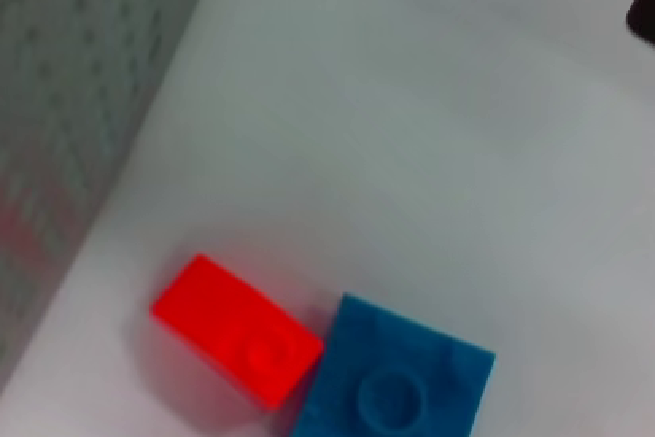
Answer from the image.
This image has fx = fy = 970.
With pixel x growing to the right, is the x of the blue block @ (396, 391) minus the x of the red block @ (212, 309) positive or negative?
Positive
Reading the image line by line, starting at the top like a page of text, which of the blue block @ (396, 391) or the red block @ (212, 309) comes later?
The blue block
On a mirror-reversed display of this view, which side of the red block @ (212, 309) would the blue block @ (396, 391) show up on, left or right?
Left
